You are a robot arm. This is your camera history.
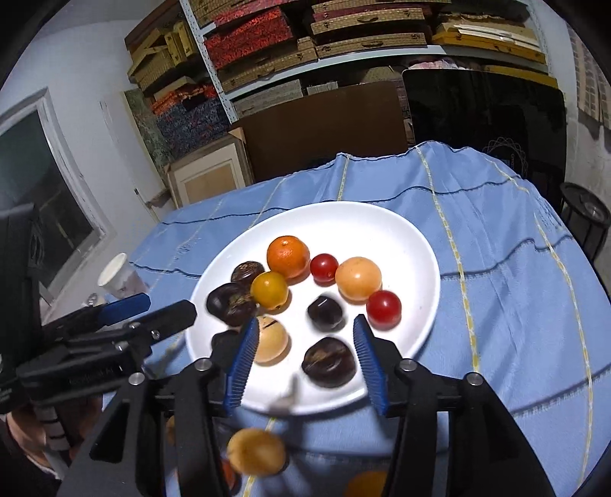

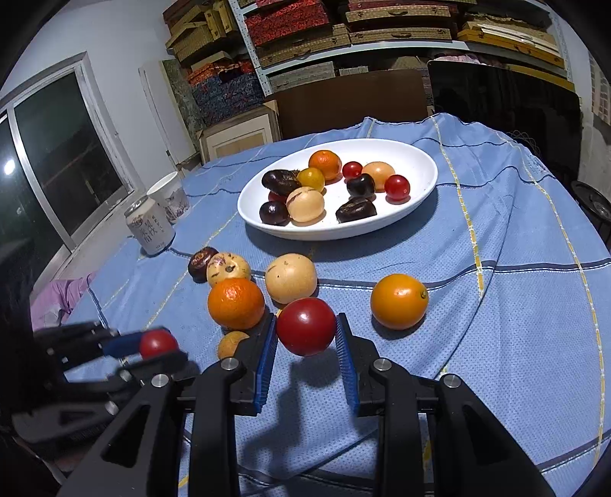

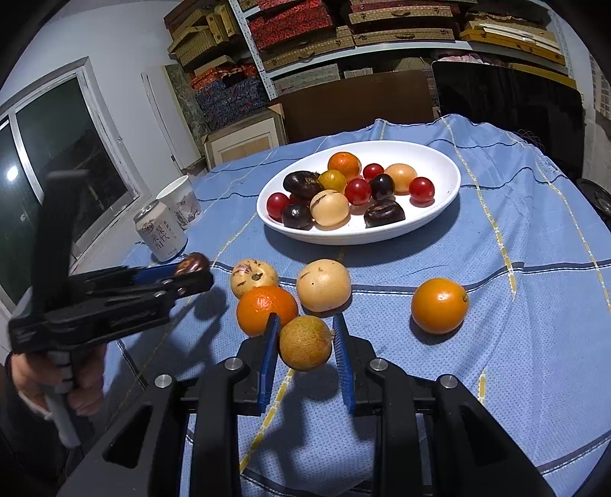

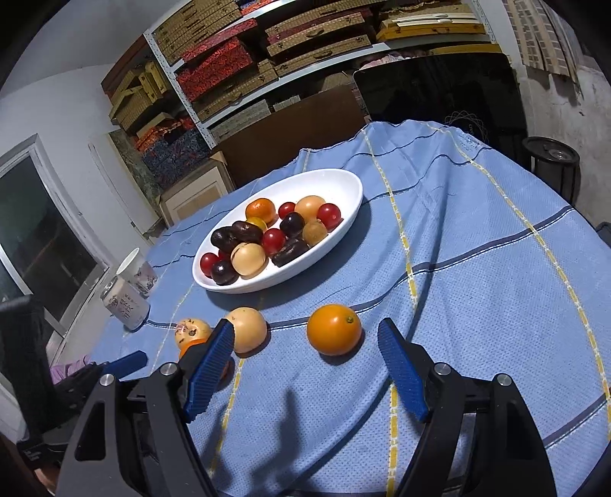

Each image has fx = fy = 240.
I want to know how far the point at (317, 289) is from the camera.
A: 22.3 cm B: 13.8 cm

A

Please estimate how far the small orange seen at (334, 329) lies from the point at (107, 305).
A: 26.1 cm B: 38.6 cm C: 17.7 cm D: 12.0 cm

B

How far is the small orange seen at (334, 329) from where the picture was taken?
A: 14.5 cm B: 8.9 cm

A

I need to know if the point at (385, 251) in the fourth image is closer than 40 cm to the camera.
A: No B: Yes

B

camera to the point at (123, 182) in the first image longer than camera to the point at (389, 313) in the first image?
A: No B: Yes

B

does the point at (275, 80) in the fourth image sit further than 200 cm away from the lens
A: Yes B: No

B

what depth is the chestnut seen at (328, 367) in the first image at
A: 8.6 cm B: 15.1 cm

B

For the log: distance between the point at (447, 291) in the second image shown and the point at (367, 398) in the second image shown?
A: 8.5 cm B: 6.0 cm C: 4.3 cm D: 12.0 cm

D

